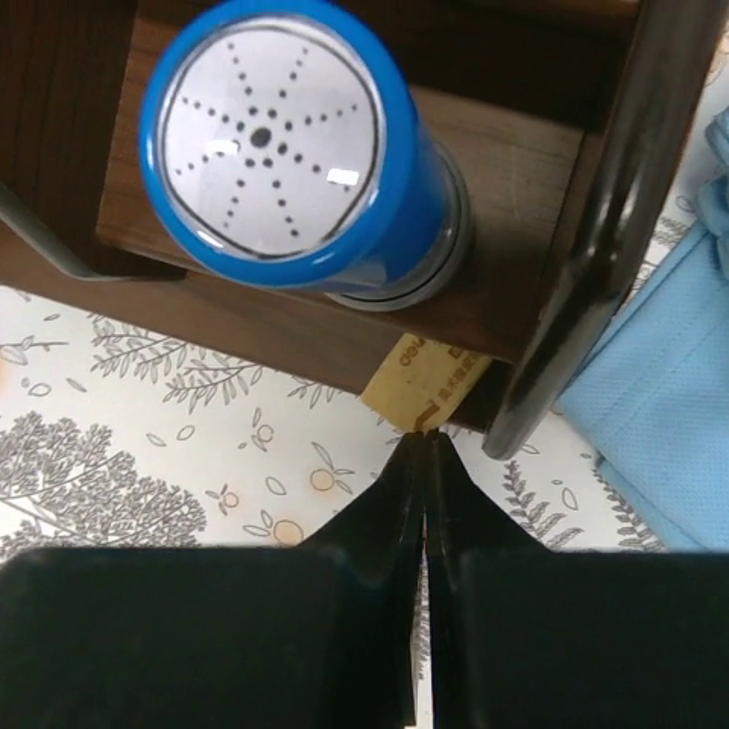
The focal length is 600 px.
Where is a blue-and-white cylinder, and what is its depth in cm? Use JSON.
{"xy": [287, 145], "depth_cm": 5.6}
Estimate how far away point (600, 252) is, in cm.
7.1
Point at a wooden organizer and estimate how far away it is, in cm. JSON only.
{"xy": [523, 167], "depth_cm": 11.1}
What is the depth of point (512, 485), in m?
0.207
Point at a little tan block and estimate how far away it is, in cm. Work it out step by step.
Pixel: (424, 388)
Edge pixels: (389, 353), (458, 405)
Size in the image = sqrt((458 - 389)^2 + (405 - 353)^2) = 86 px
Actual size: about 2.2 cm
Depth = focal length * actual size / size in the image = 600 * 2.2 / 86 = 15.3 cm
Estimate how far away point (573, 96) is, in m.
0.108
